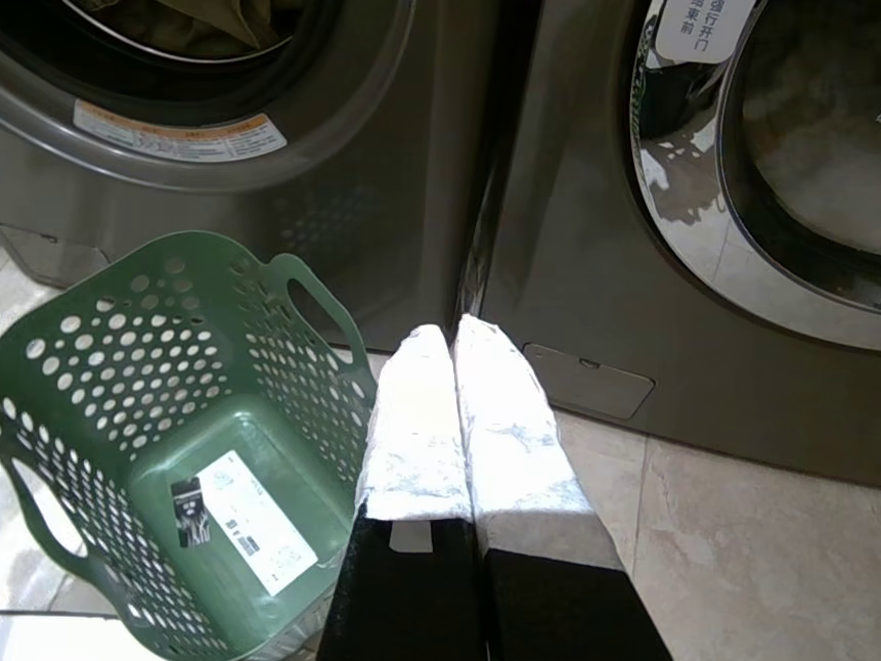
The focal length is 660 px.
Quick check: width of the white sticker @ 273,548 (inches)?
2.8 in

What is the true length of the white sticker @ 273,548, not its size in pixels (inches)?
7.6 in

